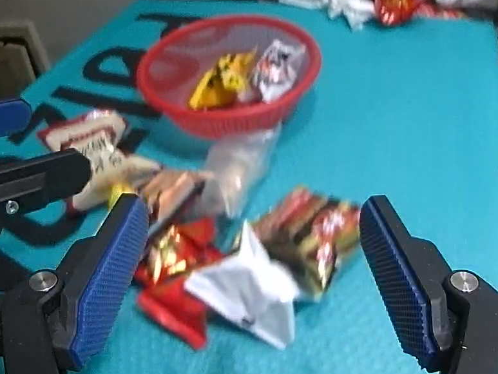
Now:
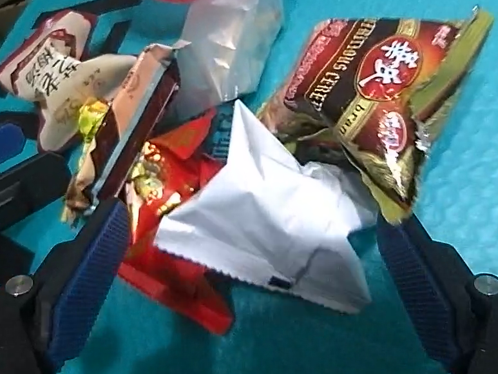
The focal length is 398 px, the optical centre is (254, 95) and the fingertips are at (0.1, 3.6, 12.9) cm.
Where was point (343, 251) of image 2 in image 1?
[287, 308]
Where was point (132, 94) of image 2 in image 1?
[172, 198]
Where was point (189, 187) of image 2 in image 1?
[194, 259]
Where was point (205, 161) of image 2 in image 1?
[209, 247]
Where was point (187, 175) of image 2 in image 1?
[196, 252]
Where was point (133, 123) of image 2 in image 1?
[168, 214]
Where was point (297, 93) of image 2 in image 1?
[280, 226]
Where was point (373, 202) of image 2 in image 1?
[308, 286]
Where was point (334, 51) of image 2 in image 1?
[303, 209]
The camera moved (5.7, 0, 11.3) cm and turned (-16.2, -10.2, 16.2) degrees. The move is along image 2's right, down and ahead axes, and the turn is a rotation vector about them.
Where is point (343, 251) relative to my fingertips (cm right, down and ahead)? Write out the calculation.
Same point in image 1: (287, 308)
Lens distortion: too large to triangulate
Estimated depth ≈ 11.4 cm
Right of the camera ≈ 2.7 cm
Down from the camera ≈ 4.8 cm
Offset = (right, down, depth) - fingertips = (2.7, 4.8, 11.4) - (0.1, 3.6, 12.9) = (2.6, 1.2, -1.5) cm
Between the fingers? maybe
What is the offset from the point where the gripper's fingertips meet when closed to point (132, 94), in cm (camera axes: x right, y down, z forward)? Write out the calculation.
Same point in image 1: (172, 198)
Lens distortion: small
Without the rotation = (172, 198) rotated by (16.2, 10.2, -16.2) degrees = (260, 92)
Disparity in x = 260 - 132 = 128 px
Pixels from centre = 260 - 254 = 6 px
Depth = (focal length × move right - pixels from centre × move ahead) / disparity = (398 × 5.7 - 6 × 11.3) / 128 = (2268.6 - 67.8) / 128 = 2200.8 / 128 = 17.2 cm
Right of the camera ≈ -5.5 cm
Down from the camera ≈ -0.1 cm
Offset = (right, down, depth) - fingertips = (-5.5, -0.1, 17.2) - (0.1, 3.6, 12.9) = (-5.6, -3.7, 4.3) cm
Between the fingers? no
